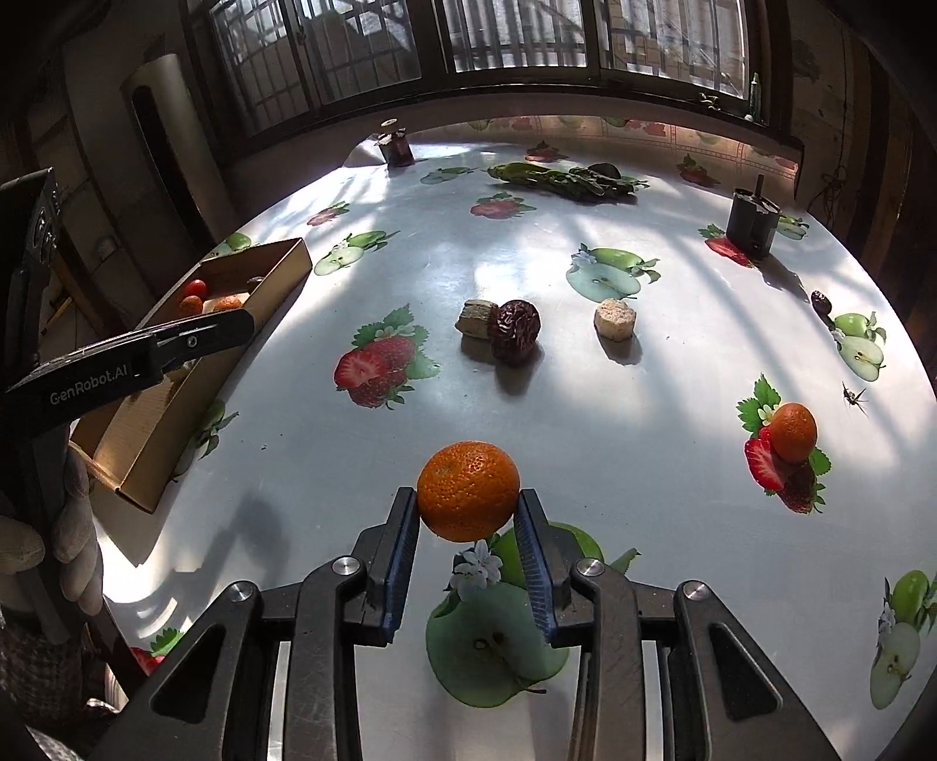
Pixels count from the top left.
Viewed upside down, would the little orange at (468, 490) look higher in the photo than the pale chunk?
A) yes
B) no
A
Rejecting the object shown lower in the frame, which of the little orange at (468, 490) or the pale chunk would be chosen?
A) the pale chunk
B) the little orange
A
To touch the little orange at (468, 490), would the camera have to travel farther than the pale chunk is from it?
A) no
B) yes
A
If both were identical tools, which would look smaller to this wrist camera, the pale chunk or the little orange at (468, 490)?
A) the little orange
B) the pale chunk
B
